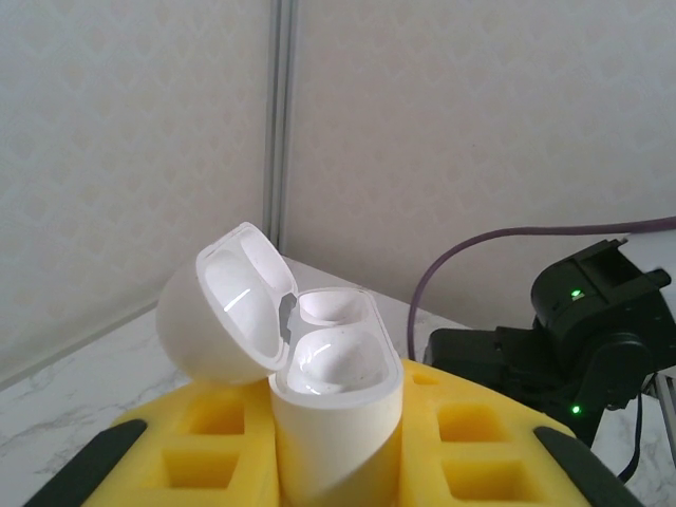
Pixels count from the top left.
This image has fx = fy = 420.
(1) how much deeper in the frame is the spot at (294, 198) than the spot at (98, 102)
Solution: about 15.2 inches
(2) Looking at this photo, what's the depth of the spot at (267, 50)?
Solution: about 28.9 inches
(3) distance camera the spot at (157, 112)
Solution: about 22.5 inches
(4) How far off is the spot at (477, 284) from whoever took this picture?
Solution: about 29.2 inches
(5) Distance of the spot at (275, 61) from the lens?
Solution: about 29.6 inches
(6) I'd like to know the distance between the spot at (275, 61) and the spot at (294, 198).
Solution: about 10.4 inches
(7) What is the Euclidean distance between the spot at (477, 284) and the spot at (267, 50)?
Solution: about 22.2 inches
